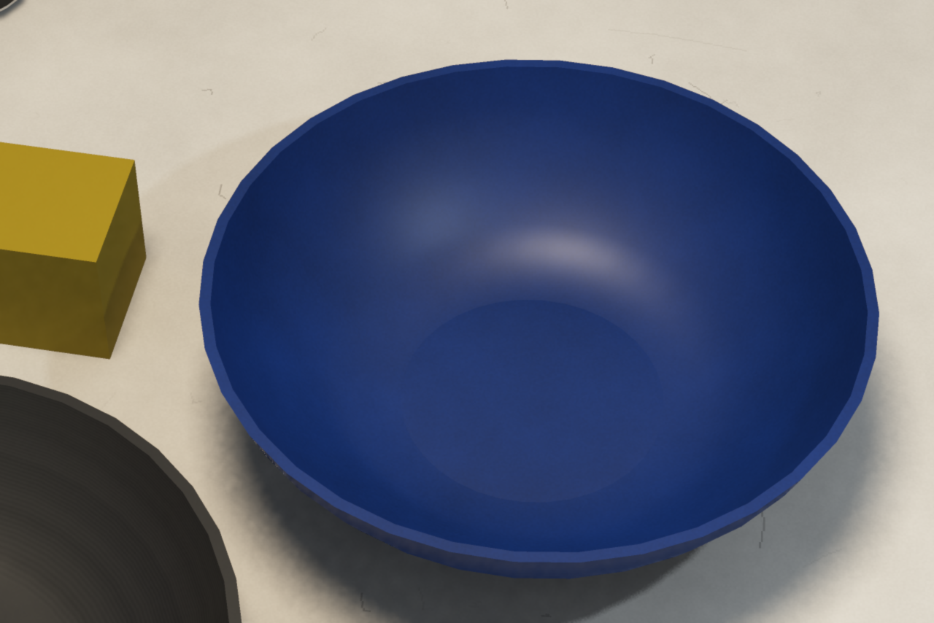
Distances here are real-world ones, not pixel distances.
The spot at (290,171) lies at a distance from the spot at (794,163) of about 13.9 centimetres.
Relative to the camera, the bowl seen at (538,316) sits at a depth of 66.3 centimetres.
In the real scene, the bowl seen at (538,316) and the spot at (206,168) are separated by 11.6 centimetres, point to point.
